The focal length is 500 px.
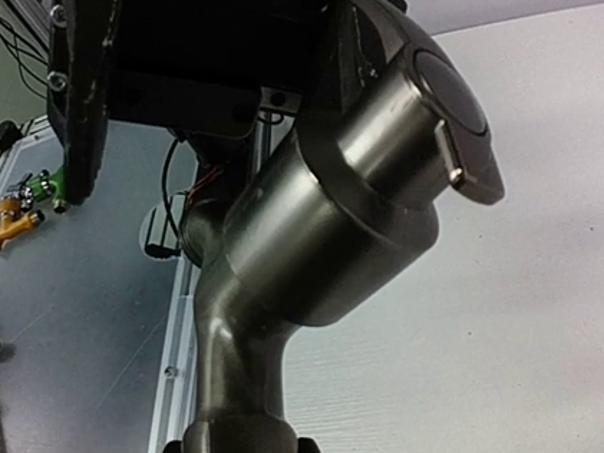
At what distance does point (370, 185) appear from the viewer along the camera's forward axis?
70mm

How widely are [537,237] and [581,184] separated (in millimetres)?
79

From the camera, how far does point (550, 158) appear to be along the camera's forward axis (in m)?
0.47

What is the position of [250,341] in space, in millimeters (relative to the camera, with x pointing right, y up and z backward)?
(-8, -19, -79)

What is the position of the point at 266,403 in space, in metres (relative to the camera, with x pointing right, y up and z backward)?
(-0.005, -0.029, -0.078)

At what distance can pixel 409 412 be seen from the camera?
1.253ft

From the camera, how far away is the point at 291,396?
421 millimetres

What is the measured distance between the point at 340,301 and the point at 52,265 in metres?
0.63

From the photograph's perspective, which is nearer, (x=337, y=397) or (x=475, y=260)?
(x=337, y=397)

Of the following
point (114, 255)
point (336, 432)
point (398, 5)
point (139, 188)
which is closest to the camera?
point (398, 5)

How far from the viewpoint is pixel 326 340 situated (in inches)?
17.40

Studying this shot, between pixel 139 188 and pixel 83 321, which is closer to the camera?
pixel 83 321

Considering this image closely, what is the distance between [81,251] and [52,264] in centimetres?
5.0

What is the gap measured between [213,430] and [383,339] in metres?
0.37

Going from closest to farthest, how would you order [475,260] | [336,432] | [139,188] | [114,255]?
[336,432] < [475,260] < [114,255] < [139,188]

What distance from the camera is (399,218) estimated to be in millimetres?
70

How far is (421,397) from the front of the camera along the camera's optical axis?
386mm

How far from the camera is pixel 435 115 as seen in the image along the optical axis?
2.48 inches

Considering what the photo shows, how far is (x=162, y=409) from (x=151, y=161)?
1.158ft

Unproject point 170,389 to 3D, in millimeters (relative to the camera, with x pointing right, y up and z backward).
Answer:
(-124, -158, -446)

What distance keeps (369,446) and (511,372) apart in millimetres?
130

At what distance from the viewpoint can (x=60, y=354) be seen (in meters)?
0.52

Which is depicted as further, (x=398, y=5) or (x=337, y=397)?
(x=337, y=397)
